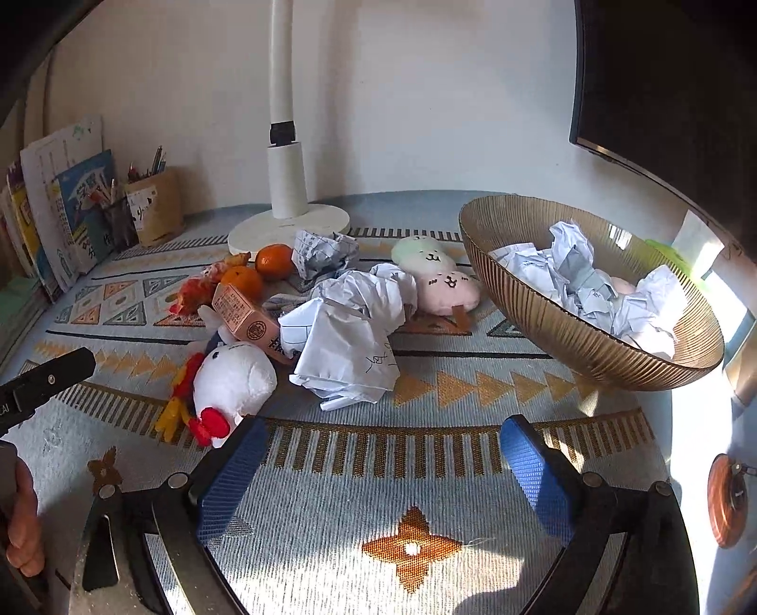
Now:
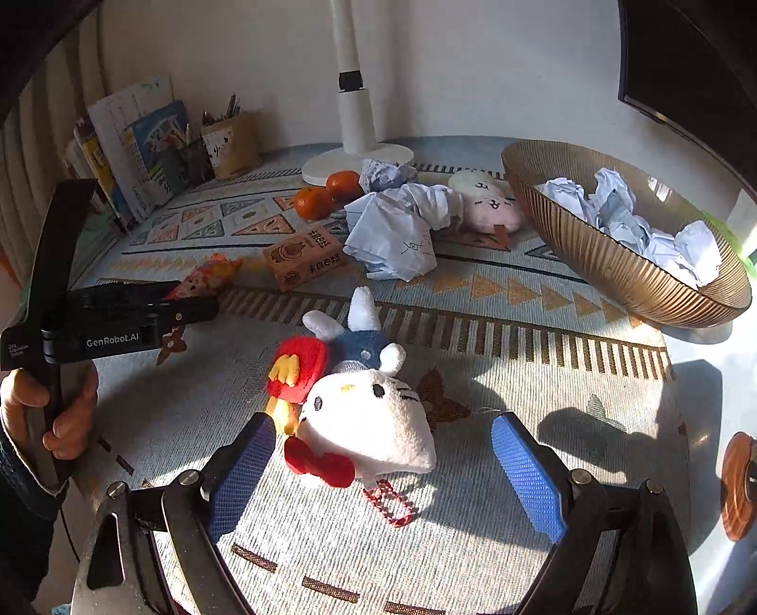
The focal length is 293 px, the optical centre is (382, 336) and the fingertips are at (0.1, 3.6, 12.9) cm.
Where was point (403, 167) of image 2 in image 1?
[342, 240]
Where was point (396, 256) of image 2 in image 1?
[361, 377]
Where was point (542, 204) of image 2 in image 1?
[508, 283]
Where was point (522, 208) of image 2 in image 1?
[479, 278]
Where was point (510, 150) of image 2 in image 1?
[466, 213]
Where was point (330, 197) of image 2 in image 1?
[260, 280]
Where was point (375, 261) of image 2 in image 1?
[334, 388]
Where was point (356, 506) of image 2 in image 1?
out of view
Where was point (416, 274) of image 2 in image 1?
[384, 393]
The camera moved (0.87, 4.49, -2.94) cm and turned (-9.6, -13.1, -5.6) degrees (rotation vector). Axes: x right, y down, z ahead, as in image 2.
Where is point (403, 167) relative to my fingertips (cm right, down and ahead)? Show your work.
Match in image 1: (342, 240)
Lens distortion: too large to triangulate
Estimated depth ≈ 24.9 cm
Right of the camera ≈ 2.0 cm
Down from the camera ≈ -16.4 cm
Offset = (right, down, depth) - fingertips = (2.0, -16.4, 24.9) - (0.1, 3.6, 12.9) = (1.9, -20.0, 12.0) cm
Between the fingers? no
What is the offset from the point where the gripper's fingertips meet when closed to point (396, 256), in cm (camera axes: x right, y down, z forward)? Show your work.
Match in image 1: (361, 377)
Lens distortion: small
Without the rotation = (361, 377) rotated by (9.6, 13.1, 5.6) degrees = (427, 329)
Shift in y = 329 - 256 = 73 px
Pixels from centre = 329 - 336 = -7 px
Depth = (focal length * move down - pixels from centre * move ahead) / shift = (293 * 4.49 - (-7) * (-2.94)) / 73 = (1315.57 - 20.58) / 73 = 1294.99 / 73 = 17.7 cm
Right of the camera = (x - centre x) * depth / focal length = (396 - 382) * 17.7 / 293 = 0.8 cm
Down from the camera = (y - centre y) * depth / focal length = (256 - 336) * 17.7 / 293 = -4.8 cm
Offset = (right, down, depth) - fingertips = (0.8, -4.8, 17.7) - (0.1, 3.6, 12.9) = (0.7, -8.4, 4.8) cm
Between the fingers? no
